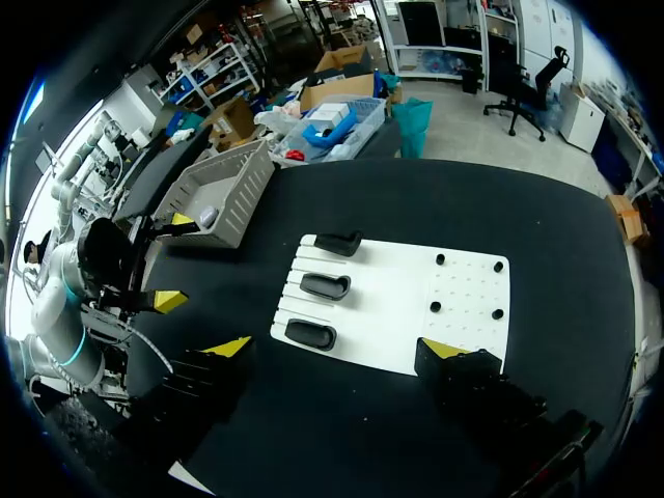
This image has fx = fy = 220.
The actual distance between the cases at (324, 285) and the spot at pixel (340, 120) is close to 58 cm.
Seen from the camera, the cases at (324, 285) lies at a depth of 25 cm.
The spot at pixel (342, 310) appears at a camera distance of 26 cm.
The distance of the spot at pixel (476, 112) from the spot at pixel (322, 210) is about 228 cm.
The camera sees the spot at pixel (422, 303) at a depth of 24 cm.
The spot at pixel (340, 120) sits 59 cm from the camera.
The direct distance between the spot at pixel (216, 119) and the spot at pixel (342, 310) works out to 276 cm.
